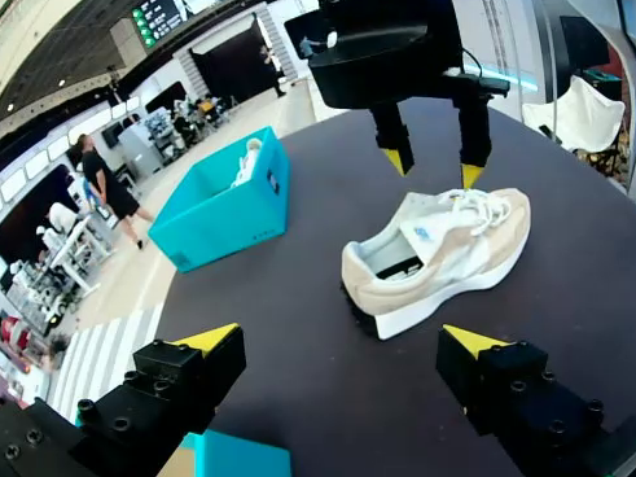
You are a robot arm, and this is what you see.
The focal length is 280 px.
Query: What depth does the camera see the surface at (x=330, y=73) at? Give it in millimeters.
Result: 121
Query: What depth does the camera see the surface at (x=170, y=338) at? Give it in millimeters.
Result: 473
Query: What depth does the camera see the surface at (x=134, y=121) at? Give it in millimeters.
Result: 5885
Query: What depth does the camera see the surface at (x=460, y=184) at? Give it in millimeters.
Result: 455
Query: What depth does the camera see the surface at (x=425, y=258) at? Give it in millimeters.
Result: 265
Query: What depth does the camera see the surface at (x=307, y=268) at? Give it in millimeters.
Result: 466
